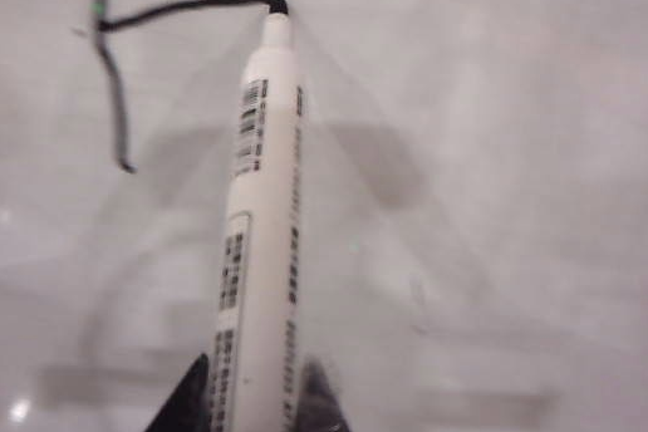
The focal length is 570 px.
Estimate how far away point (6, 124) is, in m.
0.167
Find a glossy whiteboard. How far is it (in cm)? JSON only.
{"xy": [500, 104], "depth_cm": 15.4}
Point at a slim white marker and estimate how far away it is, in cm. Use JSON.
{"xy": [259, 230], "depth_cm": 10.3}
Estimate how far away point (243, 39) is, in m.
0.151
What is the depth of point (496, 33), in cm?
14.6
